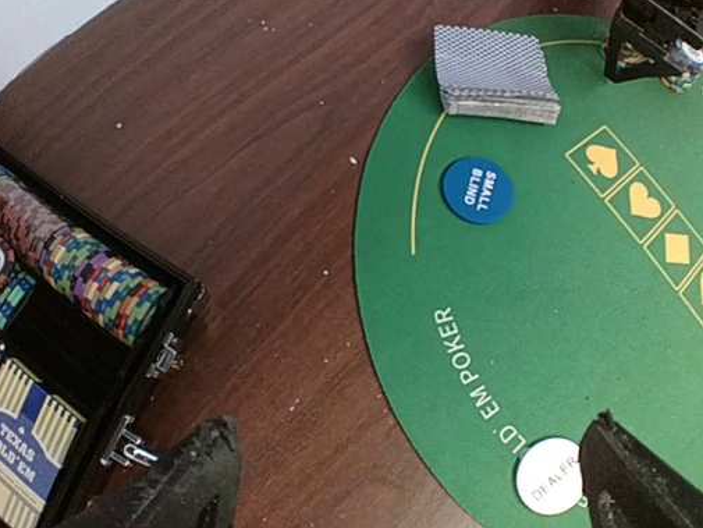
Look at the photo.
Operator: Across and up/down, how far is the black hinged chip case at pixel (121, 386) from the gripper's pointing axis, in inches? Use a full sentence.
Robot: To line the gripper up with the black hinged chip case at pixel (121, 386) in its own frame, it should move 5.8 inches left and 3.1 inches down.
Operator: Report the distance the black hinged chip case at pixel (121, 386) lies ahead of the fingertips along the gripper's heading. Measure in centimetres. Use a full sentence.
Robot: The black hinged chip case at pixel (121, 386) lies ahead of the gripper tips, along the gripper axis, by 7.5 centimetres.
